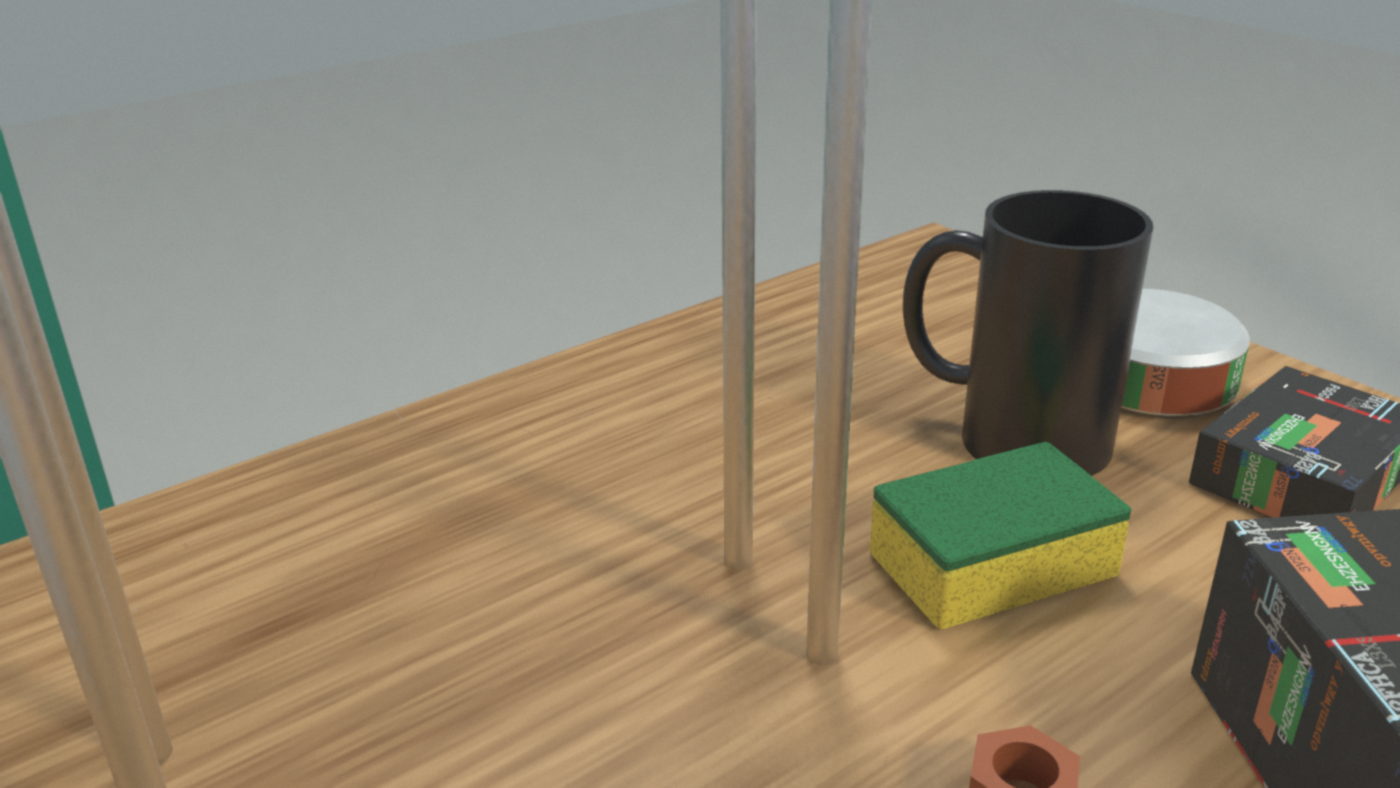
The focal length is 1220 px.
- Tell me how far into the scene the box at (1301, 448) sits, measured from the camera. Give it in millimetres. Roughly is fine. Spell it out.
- Five hundred twenty-four millimetres
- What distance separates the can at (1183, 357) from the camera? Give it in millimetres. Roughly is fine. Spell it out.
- Five hundred eighty-five millimetres
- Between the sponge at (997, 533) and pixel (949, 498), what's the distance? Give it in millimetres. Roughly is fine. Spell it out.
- Twenty-eight millimetres
